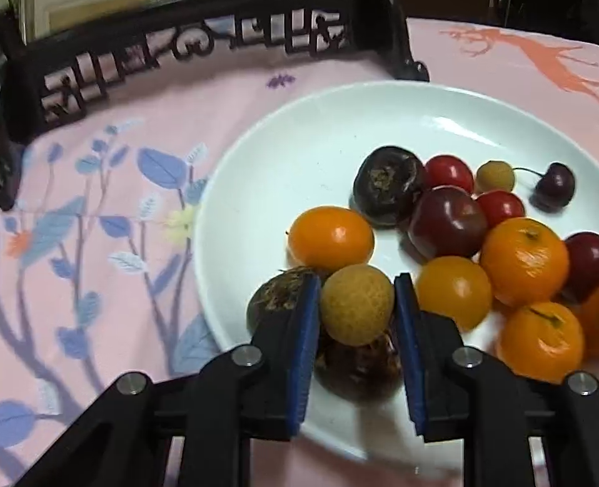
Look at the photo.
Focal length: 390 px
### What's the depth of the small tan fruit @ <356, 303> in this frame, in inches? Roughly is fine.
about 5 inches

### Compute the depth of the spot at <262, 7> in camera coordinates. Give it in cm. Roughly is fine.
about 28 centimeters

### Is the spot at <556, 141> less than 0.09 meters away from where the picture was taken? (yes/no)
no

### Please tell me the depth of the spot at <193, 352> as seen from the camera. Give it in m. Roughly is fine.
about 0.17 meters

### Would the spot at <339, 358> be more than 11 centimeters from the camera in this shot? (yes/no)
yes

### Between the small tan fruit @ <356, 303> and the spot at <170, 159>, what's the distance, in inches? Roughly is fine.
about 8 inches

